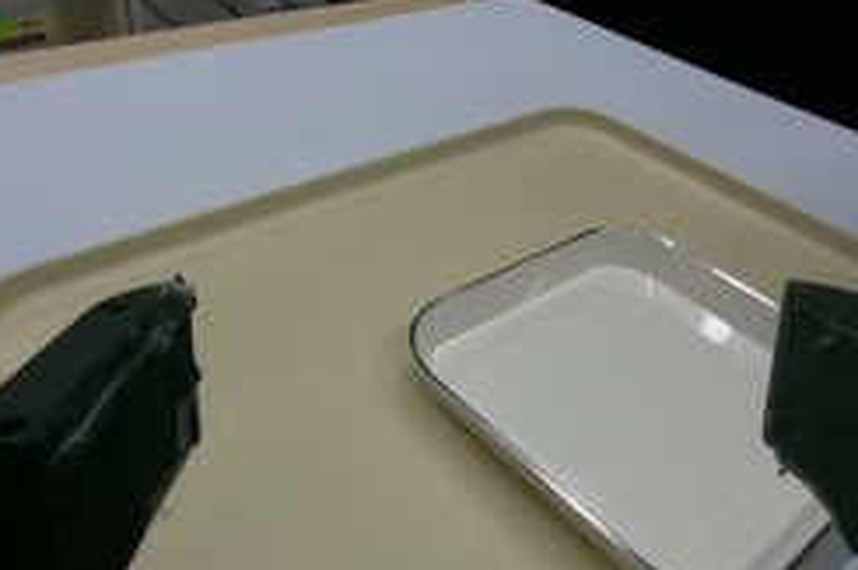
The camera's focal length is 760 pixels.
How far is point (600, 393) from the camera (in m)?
0.299
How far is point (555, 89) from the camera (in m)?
0.536
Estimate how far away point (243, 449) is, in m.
0.261
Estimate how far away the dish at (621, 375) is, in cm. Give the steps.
Physical size ≈ 15.5 cm
Opposite edges: (517, 267), (813, 544)
Apparent size = sqrt((813 - 517)^2 + (544 - 267)^2) = 405 px
Depth = focal length * physical size / apparent size = 760 * 15.5 / 405 = 29.1 cm
